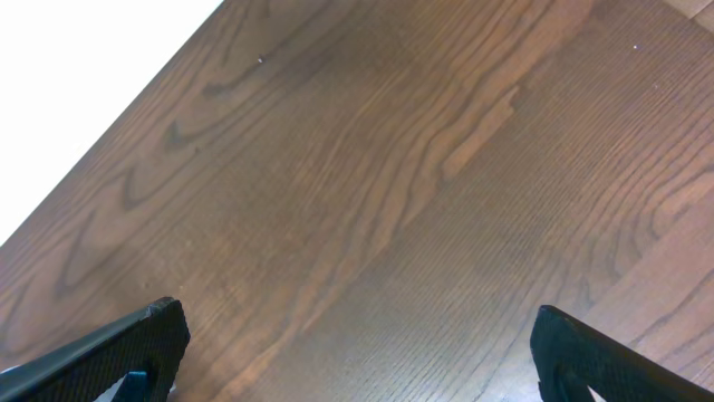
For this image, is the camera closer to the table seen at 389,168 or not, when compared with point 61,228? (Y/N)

Y

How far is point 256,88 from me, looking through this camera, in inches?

17.0 in

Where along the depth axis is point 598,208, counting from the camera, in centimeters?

34.9 cm

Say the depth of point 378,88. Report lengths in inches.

15.9 in

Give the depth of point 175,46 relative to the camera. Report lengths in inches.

17.7 in

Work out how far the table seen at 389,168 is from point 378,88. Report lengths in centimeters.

9.1 cm

